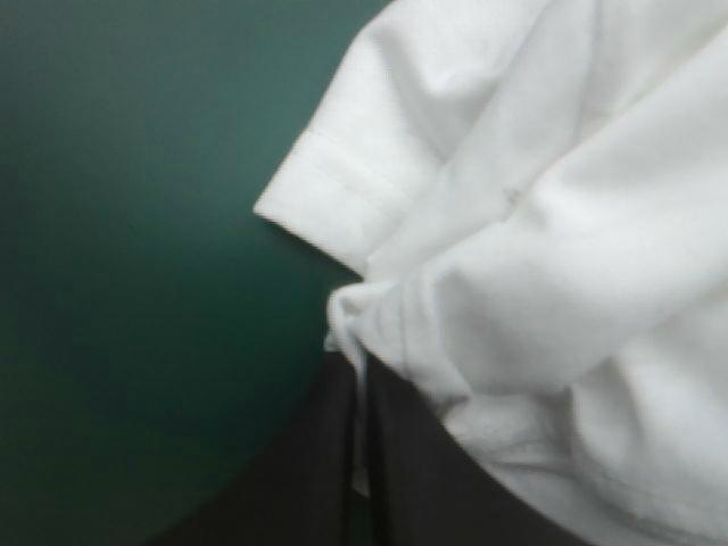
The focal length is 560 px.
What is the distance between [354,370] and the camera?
0.106m

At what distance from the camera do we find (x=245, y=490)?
0.069 metres

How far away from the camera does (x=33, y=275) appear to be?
11.6cm

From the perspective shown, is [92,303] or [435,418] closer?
[435,418]

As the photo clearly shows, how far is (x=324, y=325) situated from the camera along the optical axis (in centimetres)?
12.3

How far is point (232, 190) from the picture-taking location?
12.0 centimetres

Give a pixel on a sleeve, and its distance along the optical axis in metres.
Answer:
(331, 193), 0.120 metres

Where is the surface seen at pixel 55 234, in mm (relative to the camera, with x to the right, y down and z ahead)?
(-62, -2, 116)

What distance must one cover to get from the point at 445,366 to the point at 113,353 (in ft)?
0.223

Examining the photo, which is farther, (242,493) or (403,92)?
(403,92)

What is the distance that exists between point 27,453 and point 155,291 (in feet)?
0.133

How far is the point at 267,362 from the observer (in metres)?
0.121

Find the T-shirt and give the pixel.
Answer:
[545,229]

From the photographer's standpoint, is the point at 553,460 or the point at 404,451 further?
the point at 553,460

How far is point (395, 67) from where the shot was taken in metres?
0.120

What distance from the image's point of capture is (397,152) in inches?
4.78

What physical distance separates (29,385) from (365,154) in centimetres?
8.3

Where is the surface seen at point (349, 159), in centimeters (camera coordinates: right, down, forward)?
(-0.2, -1.8, 12.0)

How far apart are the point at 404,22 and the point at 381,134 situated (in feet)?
0.077
